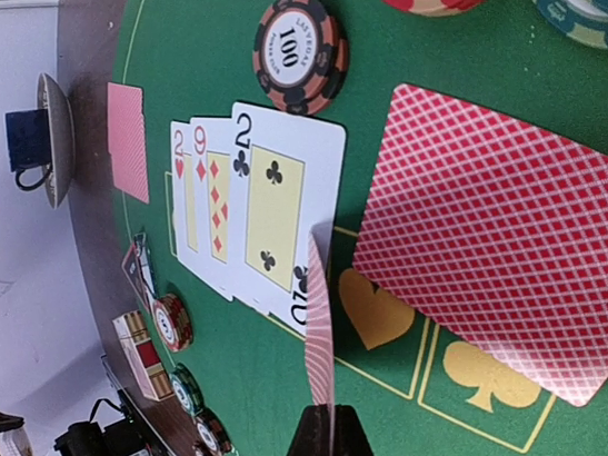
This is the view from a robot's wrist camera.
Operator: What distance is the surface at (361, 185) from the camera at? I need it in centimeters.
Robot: It's 11.8cm away.
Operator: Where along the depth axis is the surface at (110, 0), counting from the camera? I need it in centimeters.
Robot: It's about 26.9cm away.
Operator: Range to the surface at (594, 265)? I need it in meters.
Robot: I'd estimate 0.071m.
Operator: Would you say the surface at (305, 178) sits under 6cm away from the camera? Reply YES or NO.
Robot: NO
